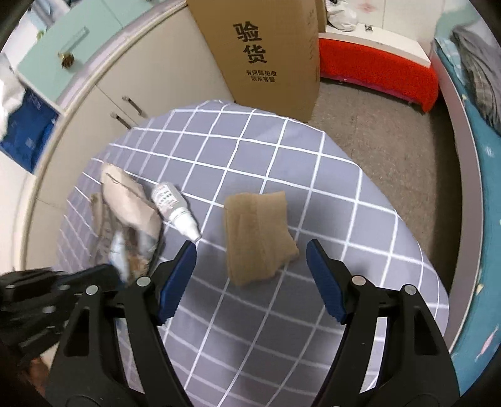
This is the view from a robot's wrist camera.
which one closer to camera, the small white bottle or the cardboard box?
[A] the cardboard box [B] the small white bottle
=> B
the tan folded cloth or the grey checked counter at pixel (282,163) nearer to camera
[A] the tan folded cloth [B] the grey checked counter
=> A
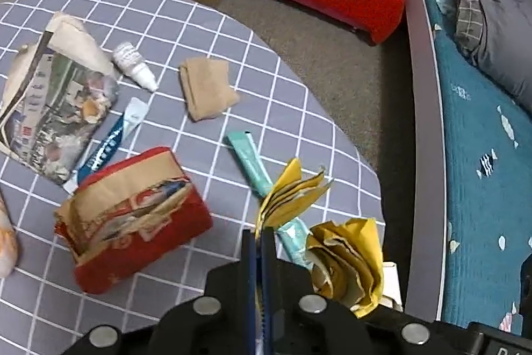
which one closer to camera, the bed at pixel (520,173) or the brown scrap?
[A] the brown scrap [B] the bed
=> A
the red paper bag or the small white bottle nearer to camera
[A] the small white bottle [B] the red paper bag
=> B
